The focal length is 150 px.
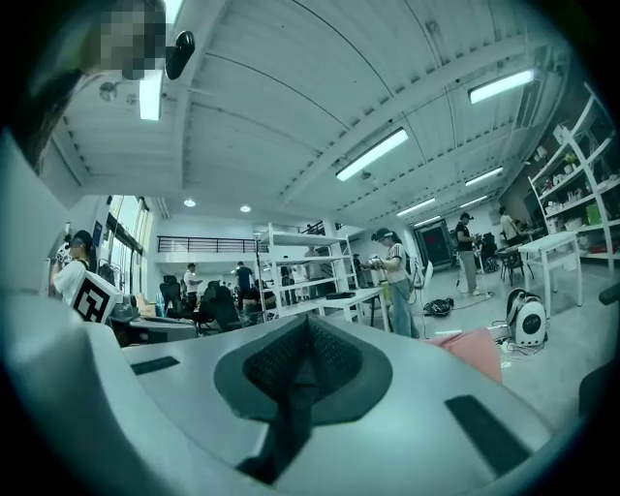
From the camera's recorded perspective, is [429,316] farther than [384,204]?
No

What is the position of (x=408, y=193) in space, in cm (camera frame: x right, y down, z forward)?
(285.4, -156.6, 367.5)

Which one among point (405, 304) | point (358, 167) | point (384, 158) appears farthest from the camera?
point (384, 158)

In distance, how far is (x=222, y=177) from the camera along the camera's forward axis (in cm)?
217.4

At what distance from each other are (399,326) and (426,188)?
407.2 cm

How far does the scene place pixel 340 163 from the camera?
2395 millimetres

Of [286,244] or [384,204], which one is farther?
[384,204]

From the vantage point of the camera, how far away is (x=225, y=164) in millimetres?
1912

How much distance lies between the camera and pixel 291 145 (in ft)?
6.15

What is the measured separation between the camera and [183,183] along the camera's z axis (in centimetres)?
186.6

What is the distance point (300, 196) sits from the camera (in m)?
3.27

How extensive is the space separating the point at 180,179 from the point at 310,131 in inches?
80.95

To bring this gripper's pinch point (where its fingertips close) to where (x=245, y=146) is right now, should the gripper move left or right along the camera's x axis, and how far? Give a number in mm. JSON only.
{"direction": "left", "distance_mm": 902}

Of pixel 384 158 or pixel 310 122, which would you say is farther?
pixel 384 158

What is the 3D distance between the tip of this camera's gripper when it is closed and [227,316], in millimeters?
2117

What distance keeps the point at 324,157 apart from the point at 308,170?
39.0 cm

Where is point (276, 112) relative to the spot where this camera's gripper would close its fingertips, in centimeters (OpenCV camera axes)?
(-39.1, -162.5, 123.2)

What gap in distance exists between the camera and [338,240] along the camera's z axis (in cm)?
347.8

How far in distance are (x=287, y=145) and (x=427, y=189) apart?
4184mm

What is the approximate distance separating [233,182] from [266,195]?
0.77 metres

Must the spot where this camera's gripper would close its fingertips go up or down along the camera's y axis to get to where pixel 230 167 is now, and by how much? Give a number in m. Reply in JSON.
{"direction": "up", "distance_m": 1.332}

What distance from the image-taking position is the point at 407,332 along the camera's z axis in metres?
1.39

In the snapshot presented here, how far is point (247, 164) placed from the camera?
204.1 cm

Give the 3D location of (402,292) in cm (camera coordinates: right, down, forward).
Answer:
(110.6, 54.5, 155.4)

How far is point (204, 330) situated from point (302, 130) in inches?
138.52

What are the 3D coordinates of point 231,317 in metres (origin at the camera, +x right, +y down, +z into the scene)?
(-1.077, 0.956, 1.732)

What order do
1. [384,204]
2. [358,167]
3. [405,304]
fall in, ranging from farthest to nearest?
1. [384,204]
2. [358,167]
3. [405,304]
